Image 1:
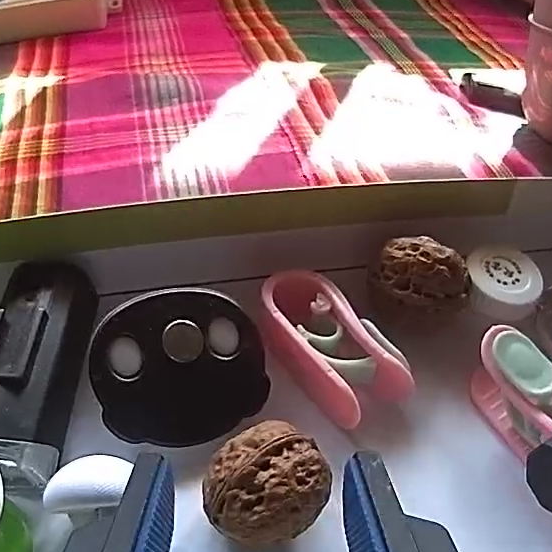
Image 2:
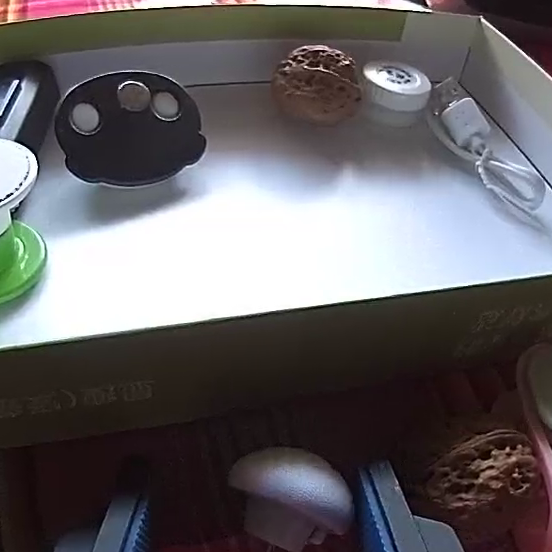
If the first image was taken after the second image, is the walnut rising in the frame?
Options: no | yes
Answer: no
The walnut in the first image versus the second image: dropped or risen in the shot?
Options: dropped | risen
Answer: dropped
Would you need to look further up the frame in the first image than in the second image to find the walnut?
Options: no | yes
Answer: no
